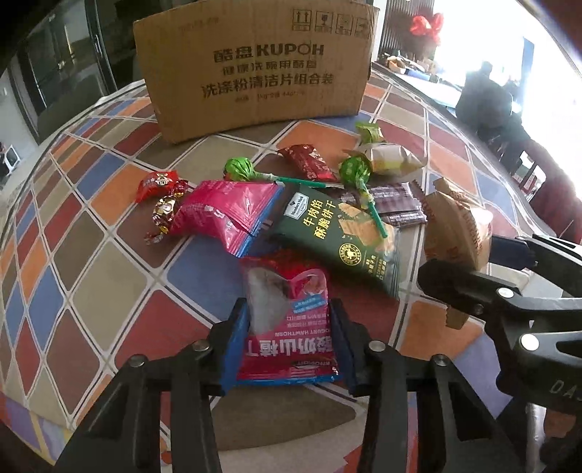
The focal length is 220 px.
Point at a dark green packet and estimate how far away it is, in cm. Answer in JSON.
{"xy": [338, 234], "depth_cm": 12.5}
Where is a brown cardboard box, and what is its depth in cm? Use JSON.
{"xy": [221, 64], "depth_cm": 14.3}
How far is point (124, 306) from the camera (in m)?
0.123
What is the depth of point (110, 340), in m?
0.110
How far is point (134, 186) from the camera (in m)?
0.179
